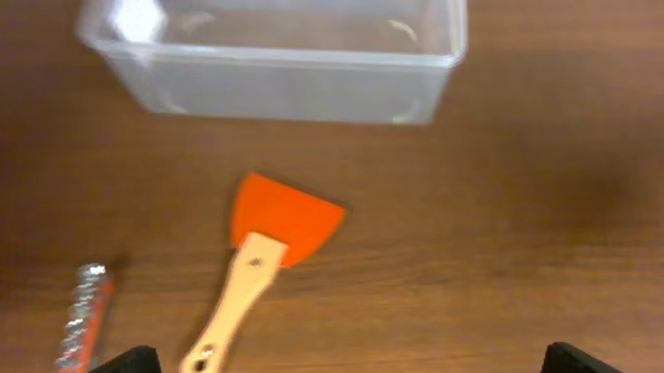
1. To open up space between the gripper and the orange scraper, which way should the gripper move sideways?
right
2. Work out the camera-relative left/right, up/down and forward/back move that takes the wooden handle at (255, 265) to the spot where the orange scraper at (285, 221) is. Answer in mm. Positive means right and up and forward.
(21, 37, 19)
